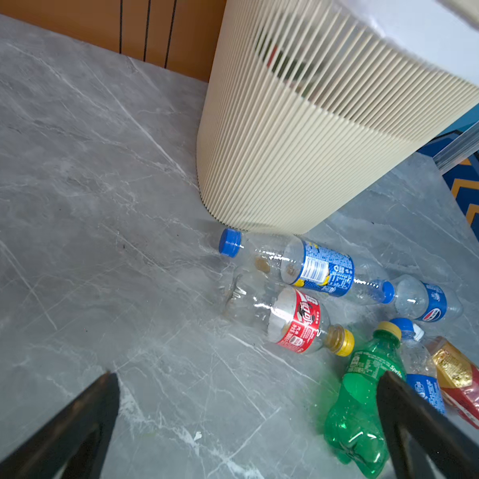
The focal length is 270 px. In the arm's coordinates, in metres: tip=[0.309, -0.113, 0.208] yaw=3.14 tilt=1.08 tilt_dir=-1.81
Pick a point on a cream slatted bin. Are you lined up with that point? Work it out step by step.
Cream slatted bin: at (323, 105)
Spot straight below the gripper: (159, 408)
Gap right in the picture ≈ 0.062 m
Gap up in the picture ≈ 0.180 m
Picture right, in the arm's axes = (cos(yaw), sin(yaw)) = (cos(3.14), sin(3.14)) = (-1.000, 0.002)
Picture up, in the arm's axes = (-sin(yaw), cos(yaw)) = (-0.002, -1.000)
Move = gap right × picture right + gap up × picture up = 0.062 × (-1.000, 0.002) + 0.180 × (-0.002, -1.000) = (-0.062, -0.180) m
Goal = tip + move = (0.309, -0.113) + (-0.062, -0.180) = (0.247, -0.293) m
Distance to move = √((-0.062)² + (-0.180)²) = 0.190 m
Lined up (within 0.02 m)? 0.190 ≥ 0.02, so no
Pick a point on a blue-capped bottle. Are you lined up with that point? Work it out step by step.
Blue-capped bottle: at (299, 263)
Spot straight below the gripper: (159, 408)
Gap right in the picture ≈ 0.131 m
Gap up in the picture ≈ 0.136 m
Picture right, in the arm's axes = (cos(yaw), sin(yaw)) = (cos(3.14), sin(3.14)) = (-1.000, 0.002)
Picture up, in the arm's axes = (-sin(yaw), cos(yaw)) = (-0.002, -1.000)
Move = gap right × picture right + gap up × picture up = 0.131 × (-1.000, 0.002) + 0.136 × (-0.002, -1.000) = (-0.131, -0.136) m
Goal = tip + move = (0.309, -0.113) + (-0.131, -0.136) = (0.178, -0.249) m
Distance to move = √((-0.131)² + (-0.136)²) = 0.189 m
Lined up (within 0.02 m)? 0.189 ≥ 0.02, so no
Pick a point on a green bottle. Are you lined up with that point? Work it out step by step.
Green bottle: at (353, 423)
Spot straight below the gripper: (159, 408)
Gap right in the picture ≈ 0.182 m
Gap up in the picture ≈ -0.014 m
Picture right, in the arm's axes = (cos(yaw), sin(yaw)) = (cos(3.14), sin(3.14)) = (-1.000, 0.002)
Picture up, in the arm's axes = (-sin(yaw), cos(yaw)) = (-0.002, -1.000)
Move = gap right × picture right + gap up × picture up = 0.182 × (-1.000, 0.002) + (-0.014) × (-0.002, -1.000) = (-0.182, 0.014) m
Goal = tip + move = (0.309, -0.113) + (-0.182, 0.014) = (0.127, -0.099) m
Distance to move = √((-0.182)² + 0.014²) = 0.183 m
Lined up (within 0.02 m)? 0.183 ≥ 0.02, so no
